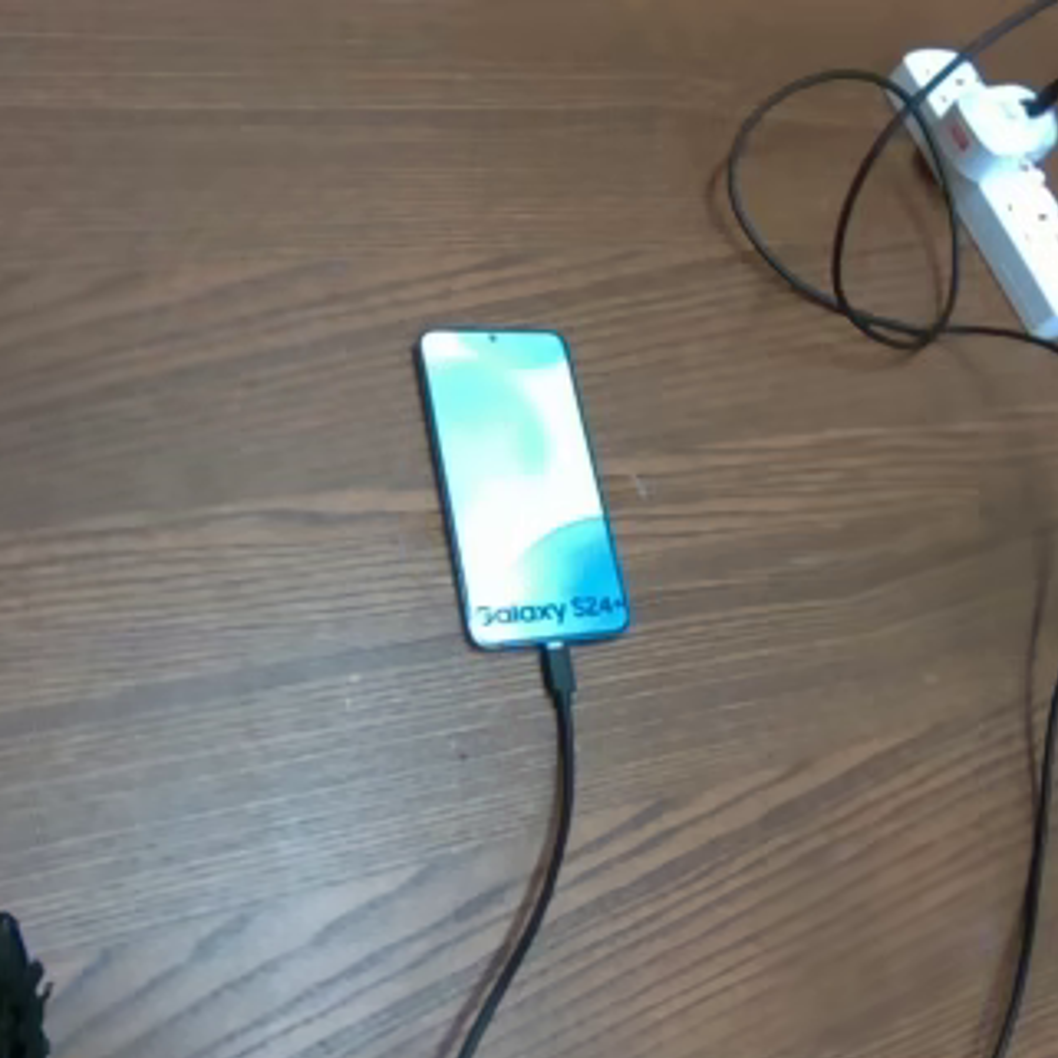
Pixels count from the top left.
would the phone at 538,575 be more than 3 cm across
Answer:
Yes.
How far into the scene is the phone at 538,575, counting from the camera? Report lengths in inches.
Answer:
18.7
